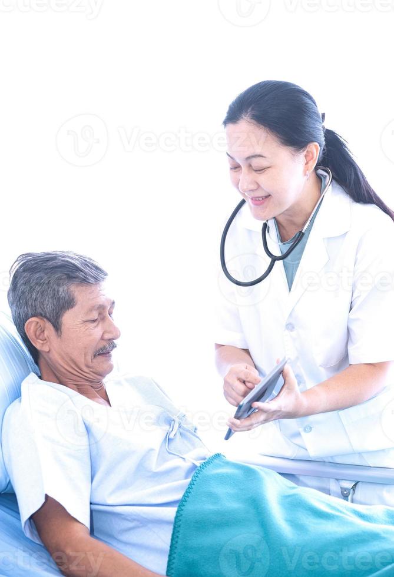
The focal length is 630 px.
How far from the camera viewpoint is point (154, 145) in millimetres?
2283

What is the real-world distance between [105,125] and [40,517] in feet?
4.71

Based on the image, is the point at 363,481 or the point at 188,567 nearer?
the point at 188,567

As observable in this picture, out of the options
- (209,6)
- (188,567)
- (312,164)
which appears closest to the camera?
(188,567)

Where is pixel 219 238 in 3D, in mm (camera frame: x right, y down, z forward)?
(64, -143, 1795)

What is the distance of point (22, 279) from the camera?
5.15 feet

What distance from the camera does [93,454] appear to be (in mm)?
1451

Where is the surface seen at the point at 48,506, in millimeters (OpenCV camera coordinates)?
(-310, 455, 1316)

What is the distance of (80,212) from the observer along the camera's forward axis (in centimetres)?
237

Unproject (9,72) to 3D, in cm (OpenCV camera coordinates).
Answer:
(-68, -79, 230)

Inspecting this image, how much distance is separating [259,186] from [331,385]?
506 millimetres

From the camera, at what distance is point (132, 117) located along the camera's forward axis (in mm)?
2264

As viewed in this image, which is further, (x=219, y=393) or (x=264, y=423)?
(x=219, y=393)

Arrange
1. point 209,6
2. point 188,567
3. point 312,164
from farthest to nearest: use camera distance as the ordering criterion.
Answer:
point 209,6 > point 312,164 > point 188,567

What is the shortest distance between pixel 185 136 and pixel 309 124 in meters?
0.85

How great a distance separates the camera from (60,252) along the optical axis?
1616 mm

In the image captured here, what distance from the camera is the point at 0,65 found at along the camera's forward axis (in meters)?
2.29

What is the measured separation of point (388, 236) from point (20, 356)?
979 mm

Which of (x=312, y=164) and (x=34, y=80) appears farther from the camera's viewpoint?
(x=34, y=80)

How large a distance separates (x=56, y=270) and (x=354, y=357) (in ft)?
2.53

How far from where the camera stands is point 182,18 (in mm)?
2203

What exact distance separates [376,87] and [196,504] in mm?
1457

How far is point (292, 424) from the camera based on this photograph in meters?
1.67
